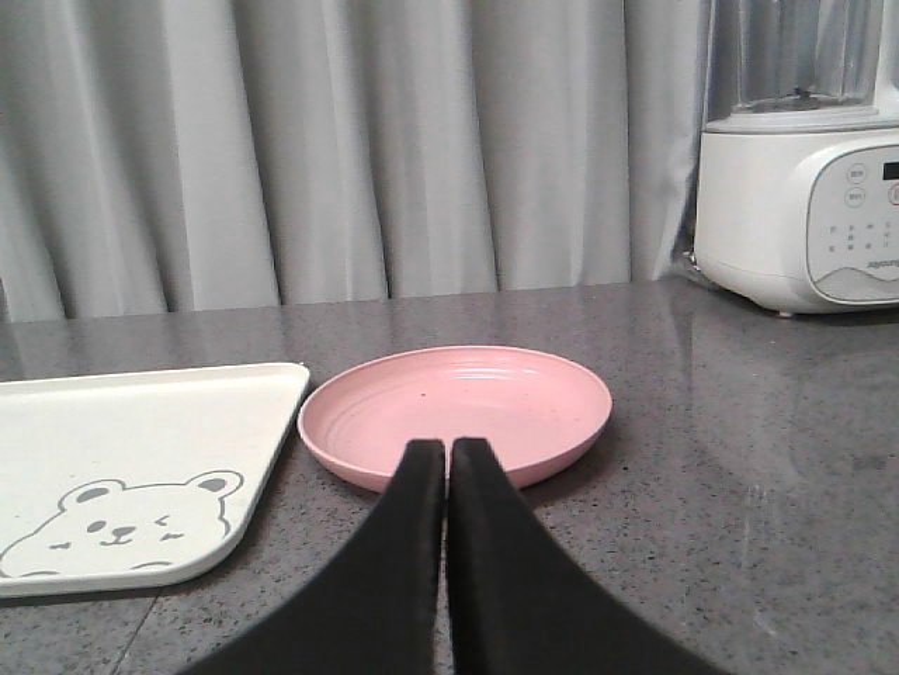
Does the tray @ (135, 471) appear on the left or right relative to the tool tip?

Left

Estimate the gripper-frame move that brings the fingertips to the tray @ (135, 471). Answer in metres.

0.193 m left / 0.177 m down / 0.275 m forward

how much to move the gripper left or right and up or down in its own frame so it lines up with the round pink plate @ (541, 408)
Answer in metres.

0.067 m right / 0.160 m down

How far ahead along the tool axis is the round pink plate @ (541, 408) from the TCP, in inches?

12.7 in

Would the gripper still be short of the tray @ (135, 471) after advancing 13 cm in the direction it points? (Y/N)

Y

